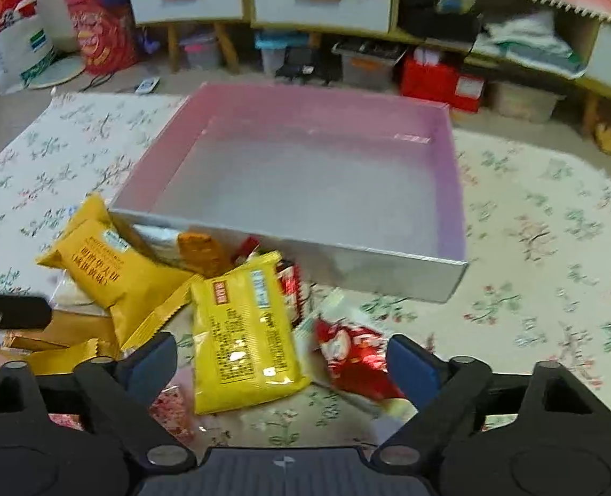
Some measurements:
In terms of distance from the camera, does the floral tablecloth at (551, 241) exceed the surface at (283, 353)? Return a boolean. true
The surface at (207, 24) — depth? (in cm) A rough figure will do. It's roughly 103 cm from the lens.
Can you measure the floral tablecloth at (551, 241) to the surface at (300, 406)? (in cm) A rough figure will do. roughly 25 cm
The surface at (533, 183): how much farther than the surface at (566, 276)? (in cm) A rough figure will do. Estimated 7 cm.
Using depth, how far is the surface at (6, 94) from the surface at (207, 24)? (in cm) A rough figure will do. My estimate is 99 cm.
